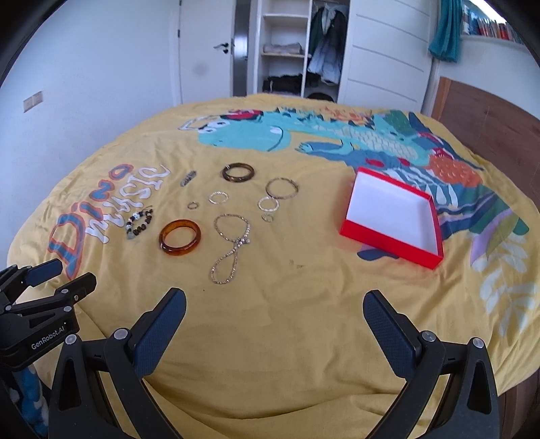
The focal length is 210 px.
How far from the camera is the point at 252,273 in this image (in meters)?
0.290

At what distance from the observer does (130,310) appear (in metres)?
0.224

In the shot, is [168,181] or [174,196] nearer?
[174,196]

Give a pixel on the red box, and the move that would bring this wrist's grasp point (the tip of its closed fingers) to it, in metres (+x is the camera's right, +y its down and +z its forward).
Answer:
[393,216], offset (0.253, -0.066, 0.265)

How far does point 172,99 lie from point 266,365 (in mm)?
2719

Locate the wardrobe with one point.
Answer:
(287, 47)

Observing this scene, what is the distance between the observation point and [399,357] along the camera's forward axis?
0.061 m

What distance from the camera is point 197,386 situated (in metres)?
0.173

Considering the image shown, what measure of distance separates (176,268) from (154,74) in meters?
2.356

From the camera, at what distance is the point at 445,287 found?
0.871ft

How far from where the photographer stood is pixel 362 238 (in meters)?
0.336

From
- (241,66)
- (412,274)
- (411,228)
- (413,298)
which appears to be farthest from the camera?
(241,66)

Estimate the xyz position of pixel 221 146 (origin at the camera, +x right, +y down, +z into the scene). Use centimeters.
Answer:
(-16.0, -25.0, 57.3)

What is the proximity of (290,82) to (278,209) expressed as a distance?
157.3 cm

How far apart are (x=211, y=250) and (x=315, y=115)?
84.8 centimetres

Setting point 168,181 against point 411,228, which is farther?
point 168,181

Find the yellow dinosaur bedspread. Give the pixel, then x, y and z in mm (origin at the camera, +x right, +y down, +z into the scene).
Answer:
(304, 338), at (36, 130, 227)

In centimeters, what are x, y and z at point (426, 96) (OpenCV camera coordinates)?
(126.0, -111.7, 111.1)

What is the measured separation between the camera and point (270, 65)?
1480mm

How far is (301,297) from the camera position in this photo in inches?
10.53
